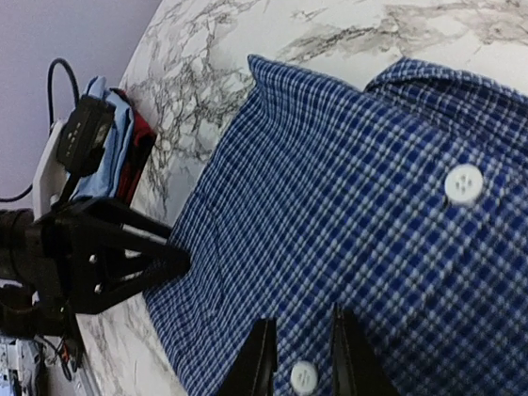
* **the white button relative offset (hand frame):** right 0 cm, then down 3 cm, then back 0 cm
